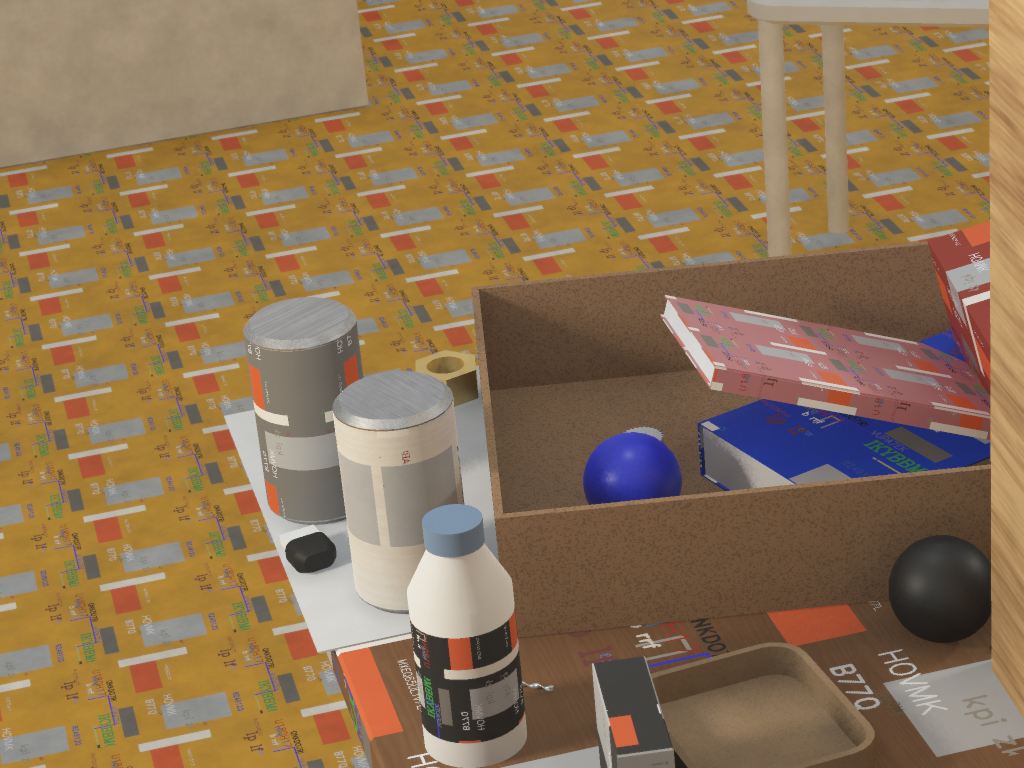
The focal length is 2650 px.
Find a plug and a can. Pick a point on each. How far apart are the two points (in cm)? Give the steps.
Plug: at (308, 549), depth ≈ 151.6 cm
Can: at (394, 476), depth ≈ 143.0 cm
Difference across the image ≈ 6.9 cm
Depth difference = 151.6 - 143.0 = 8.6 cm
Total distance = √(difference across the image² + depth difference²) = √(6.9² + 8.6²) = 11.0 cm
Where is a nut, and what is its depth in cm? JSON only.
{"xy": [453, 373], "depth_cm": 169.2}
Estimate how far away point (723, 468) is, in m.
1.560
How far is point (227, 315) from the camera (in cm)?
349.2
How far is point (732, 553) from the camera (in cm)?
142.6
